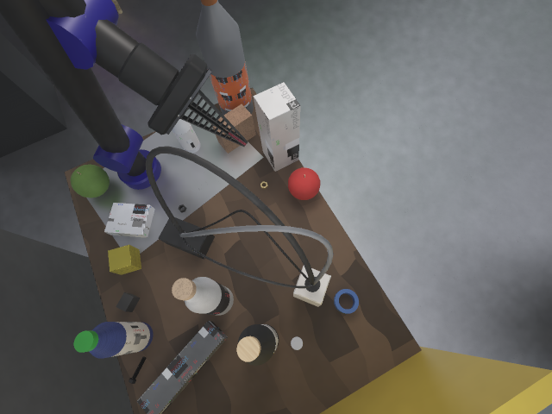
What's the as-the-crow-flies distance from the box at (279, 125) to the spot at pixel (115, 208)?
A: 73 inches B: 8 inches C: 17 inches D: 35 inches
C
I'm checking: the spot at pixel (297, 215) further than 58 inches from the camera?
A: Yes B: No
B
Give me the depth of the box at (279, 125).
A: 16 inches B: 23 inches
B
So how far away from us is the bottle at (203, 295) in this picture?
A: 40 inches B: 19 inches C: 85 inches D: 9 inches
B
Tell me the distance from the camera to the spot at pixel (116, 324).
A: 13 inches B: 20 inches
B
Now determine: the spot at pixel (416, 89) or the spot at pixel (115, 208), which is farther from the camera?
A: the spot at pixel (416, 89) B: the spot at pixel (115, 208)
A
